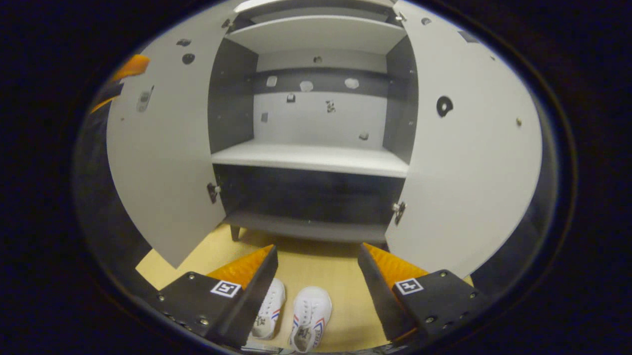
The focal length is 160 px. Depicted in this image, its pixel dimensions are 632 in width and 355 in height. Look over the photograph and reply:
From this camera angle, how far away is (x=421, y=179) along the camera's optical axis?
26.0 cm

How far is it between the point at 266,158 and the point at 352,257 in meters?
0.409

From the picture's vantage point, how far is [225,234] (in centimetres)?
48.0

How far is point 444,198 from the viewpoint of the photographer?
18.5 cm

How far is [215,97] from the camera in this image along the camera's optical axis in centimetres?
28.8

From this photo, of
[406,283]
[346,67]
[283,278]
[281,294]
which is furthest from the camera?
[346,67]

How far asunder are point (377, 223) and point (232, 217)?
42.3 cm

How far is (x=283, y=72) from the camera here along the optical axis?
462 mm

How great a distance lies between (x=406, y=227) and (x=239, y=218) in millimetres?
431

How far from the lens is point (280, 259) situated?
410mm

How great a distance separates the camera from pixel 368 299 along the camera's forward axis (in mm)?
276

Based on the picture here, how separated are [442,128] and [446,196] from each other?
12.6 centimetres

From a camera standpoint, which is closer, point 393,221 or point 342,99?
point 393,221

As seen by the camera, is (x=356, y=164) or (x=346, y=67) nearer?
(x=356, y=164)

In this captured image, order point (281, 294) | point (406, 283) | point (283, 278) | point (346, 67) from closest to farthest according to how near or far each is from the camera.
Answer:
point (406, 283) < point (281, 294) < point (283, 278) < point (346, 67)

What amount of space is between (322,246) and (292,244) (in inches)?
3.96

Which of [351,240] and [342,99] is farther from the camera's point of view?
[342,99]

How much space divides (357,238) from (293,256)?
210mm

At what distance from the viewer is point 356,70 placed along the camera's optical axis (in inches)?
17.15

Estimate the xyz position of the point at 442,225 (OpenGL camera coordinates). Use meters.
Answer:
(0.192, -0.080, -0.177)

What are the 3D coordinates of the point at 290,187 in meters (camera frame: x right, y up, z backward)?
(-0.099, -0.043, -0.603)

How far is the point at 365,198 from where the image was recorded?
562mm

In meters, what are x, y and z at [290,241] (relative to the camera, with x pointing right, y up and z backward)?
(-0.088, -0.243, -0.496)
